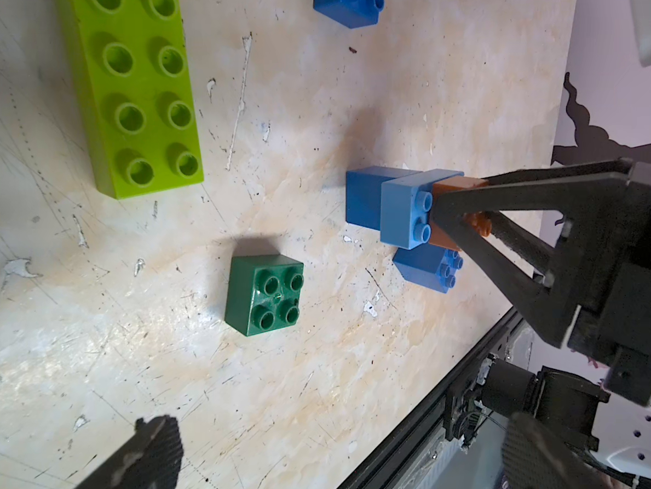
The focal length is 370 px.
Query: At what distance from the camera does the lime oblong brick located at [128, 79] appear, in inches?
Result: 4.6 inches
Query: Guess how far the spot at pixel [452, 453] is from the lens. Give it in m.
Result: 0.488 meters
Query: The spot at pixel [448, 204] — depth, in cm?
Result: 18.2 centimeters
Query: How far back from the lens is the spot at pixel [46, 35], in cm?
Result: 11.5 centimeters
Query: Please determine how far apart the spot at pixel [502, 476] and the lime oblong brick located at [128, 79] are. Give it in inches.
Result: 36.5 inches
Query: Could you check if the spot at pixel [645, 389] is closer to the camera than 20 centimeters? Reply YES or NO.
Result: YES
